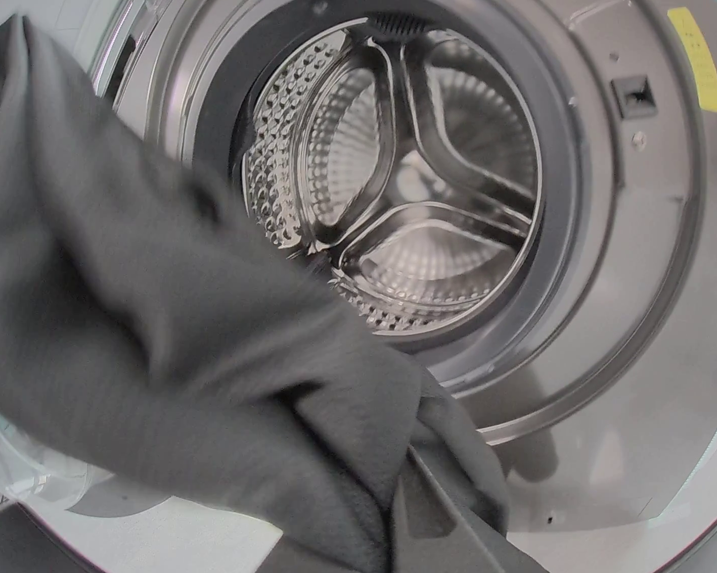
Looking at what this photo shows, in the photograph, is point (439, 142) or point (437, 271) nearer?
point (439, 142)

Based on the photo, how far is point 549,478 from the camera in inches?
6.67

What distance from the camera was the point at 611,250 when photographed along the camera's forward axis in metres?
0.102

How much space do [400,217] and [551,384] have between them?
0.361m

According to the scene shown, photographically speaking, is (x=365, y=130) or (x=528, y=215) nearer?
(x=528, y=215)

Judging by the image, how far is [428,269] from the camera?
0.461m

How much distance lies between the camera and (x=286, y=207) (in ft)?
1.654

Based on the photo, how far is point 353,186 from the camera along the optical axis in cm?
46.3

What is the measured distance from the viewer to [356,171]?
448mm

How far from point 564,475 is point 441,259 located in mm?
359

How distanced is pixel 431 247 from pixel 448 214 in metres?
0.066

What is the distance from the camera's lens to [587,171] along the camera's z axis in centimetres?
9.5

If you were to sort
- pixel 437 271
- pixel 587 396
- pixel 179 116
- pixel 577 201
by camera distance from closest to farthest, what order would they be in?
pixel 577 201 → pixel 587 396 → pixel 179 116 → pixel 437 271

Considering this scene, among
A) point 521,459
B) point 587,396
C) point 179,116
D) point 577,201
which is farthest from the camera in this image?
point 179,116

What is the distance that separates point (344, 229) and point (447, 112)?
0.909 ft

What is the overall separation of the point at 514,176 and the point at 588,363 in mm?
317

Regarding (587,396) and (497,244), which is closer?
(587,396)

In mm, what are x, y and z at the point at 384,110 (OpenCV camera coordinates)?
(39, -286, 380)

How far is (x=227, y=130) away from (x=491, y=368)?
1.010 ft

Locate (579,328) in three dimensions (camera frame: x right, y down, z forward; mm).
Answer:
(130, 24, 124)

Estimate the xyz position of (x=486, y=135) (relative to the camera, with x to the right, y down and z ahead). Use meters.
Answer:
(0.188, -0.229, 0.337)

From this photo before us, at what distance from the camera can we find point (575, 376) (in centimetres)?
13.4

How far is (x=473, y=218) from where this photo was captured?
38.9 cm
